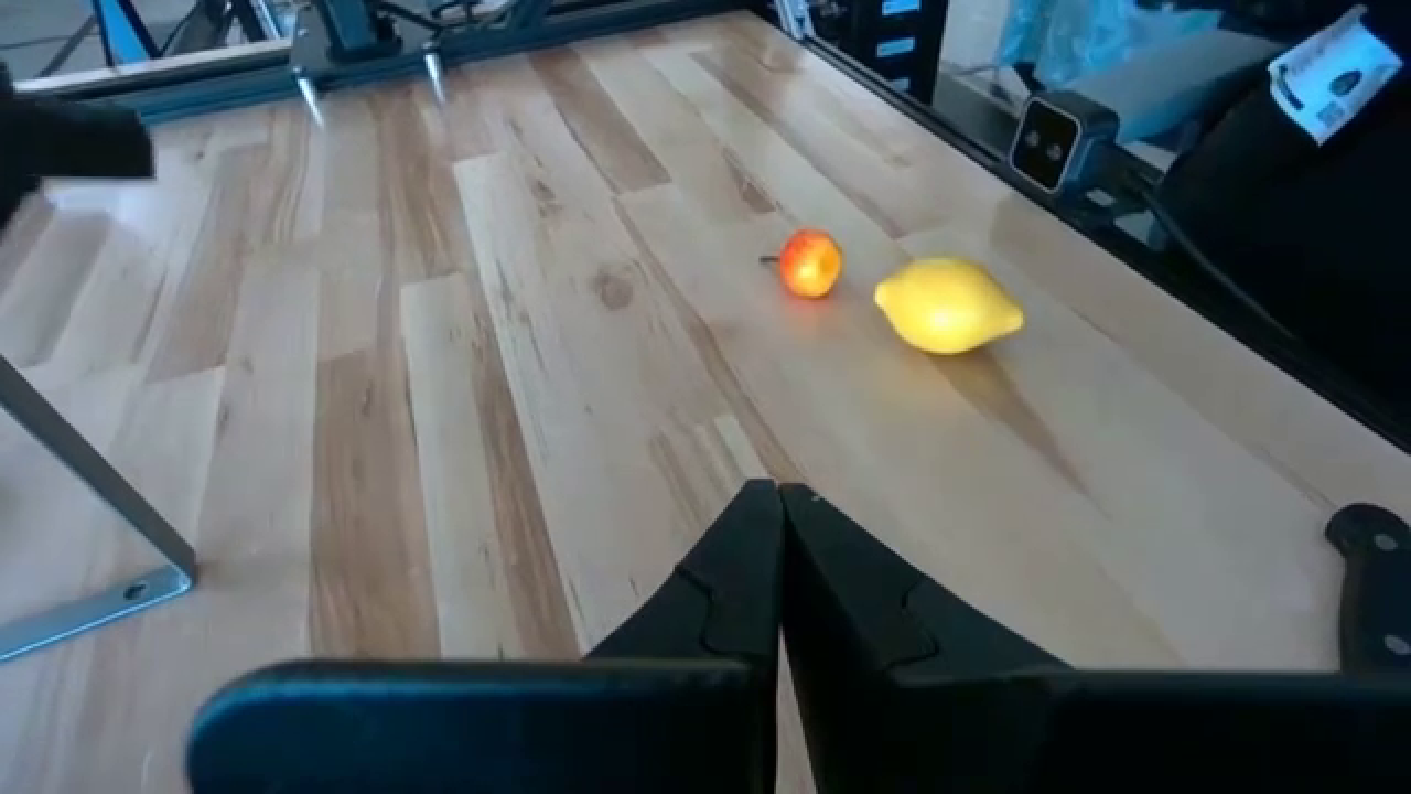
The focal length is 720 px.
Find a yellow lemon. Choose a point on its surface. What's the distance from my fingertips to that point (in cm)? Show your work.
Where the fingertips would meet: pixel (776, 528), depth ≈ 11.0 cm
Yellow lemon: pixel (949, 307), depth ≈ 30.8 cm
Forward = object depth − fingertip depth = 30.8 − 11.0 = 19.8 cm
Right of the fingertips ≈ 9.3 cm
Down from the fingertips ≈ -6.1 cm
Distance = √(forward² + right² + down²) = √(19.8² + 9.3² + (-6.1)²) = 22.7 cm
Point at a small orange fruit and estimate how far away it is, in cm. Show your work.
Position in the image: (810, 256)
Edge pixels: (810, 230), (810, 296)
Size in the image = 296 − 230 = 66 px
Real size ≈ 3.3 cm
Distance from the camera = focal length × real size ÷ size in the image = 720 × 3.3 ÷ 66 = 36.0 cm
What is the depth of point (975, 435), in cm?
29.6
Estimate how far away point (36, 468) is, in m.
0.317
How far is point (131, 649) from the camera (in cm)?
25.0
